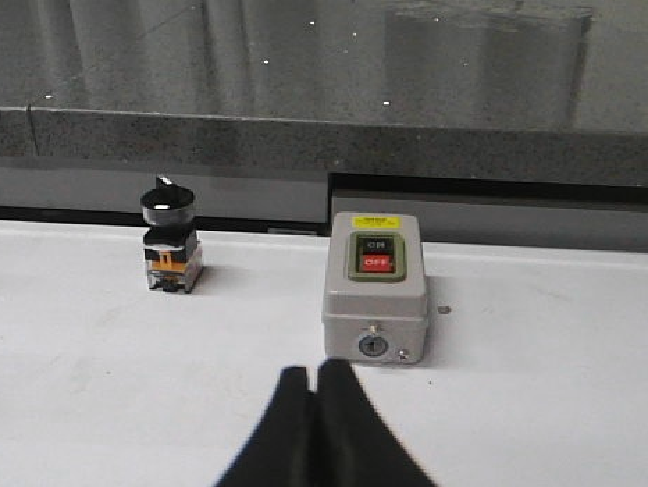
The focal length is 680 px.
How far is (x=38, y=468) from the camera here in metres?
0.332

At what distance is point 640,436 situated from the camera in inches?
14.08

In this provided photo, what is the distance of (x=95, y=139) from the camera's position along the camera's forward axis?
1.661 feet

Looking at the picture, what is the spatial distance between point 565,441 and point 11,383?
0.299 metres

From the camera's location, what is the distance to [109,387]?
0.383m

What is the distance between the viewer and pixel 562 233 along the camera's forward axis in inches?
20.76

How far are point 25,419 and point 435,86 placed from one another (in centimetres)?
39.5

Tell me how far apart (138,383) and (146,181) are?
190 mm

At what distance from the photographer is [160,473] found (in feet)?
1.086

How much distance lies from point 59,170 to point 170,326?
0.620ft

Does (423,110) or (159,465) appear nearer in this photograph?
(159,465)

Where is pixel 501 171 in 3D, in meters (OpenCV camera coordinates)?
(0.126, -0.051, 0.489)

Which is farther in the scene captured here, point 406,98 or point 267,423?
point 406,98

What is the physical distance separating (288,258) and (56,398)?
0.195 m

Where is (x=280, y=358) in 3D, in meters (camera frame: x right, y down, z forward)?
(-0.026, 0.068, 0.408)

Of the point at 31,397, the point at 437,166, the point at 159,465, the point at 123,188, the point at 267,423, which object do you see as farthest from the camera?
the point at 123,188

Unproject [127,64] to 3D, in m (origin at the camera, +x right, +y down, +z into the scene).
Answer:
(-0.178, -0.161, 0.613)

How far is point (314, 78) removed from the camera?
1.929ft

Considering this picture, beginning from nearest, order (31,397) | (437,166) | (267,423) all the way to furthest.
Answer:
(267,423) → (31,397) → (437,166)

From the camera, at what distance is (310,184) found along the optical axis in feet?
1.729

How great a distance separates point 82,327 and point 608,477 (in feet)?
1.013

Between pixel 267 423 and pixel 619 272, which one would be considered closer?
pixel 267 423

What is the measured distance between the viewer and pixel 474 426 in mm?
362
